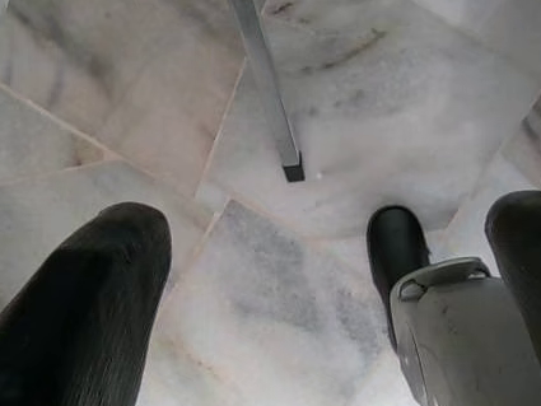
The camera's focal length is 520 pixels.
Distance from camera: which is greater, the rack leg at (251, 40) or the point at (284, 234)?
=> the point at (284, 234)
